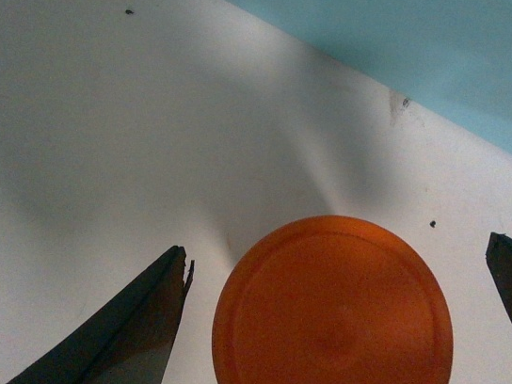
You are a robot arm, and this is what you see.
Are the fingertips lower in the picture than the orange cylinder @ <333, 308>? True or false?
false
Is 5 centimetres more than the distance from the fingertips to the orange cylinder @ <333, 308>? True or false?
true
